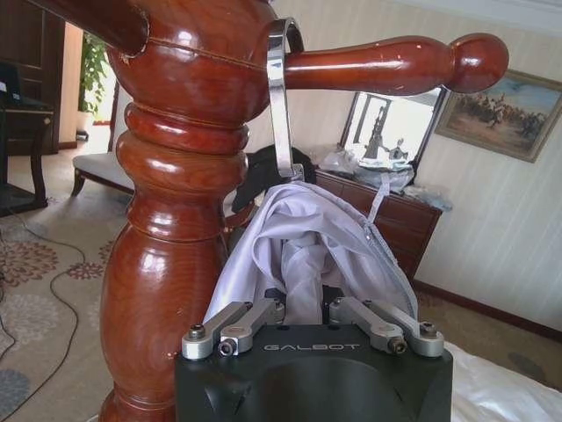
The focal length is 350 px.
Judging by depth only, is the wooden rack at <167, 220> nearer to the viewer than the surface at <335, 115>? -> yes
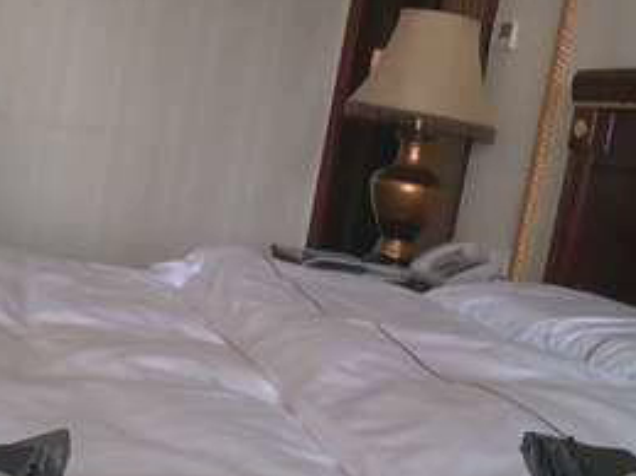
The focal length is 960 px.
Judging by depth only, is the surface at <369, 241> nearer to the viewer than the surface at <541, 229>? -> no
